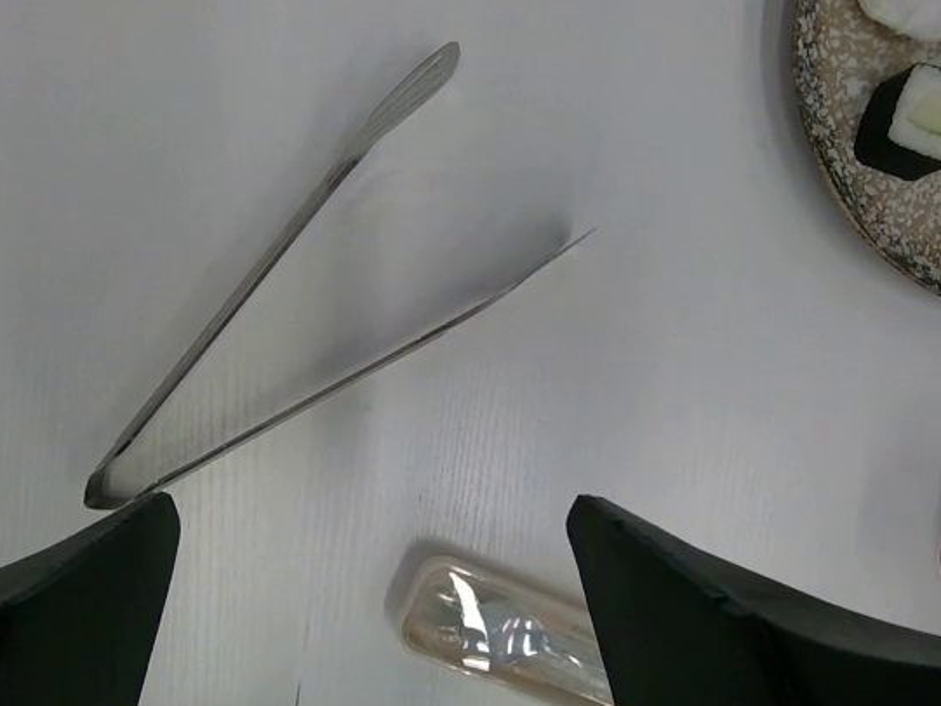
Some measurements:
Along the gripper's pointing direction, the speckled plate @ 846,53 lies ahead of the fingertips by 27.8cm.
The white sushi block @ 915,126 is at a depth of 31.8cm.
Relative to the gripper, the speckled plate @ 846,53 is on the right.
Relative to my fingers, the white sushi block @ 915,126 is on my right.
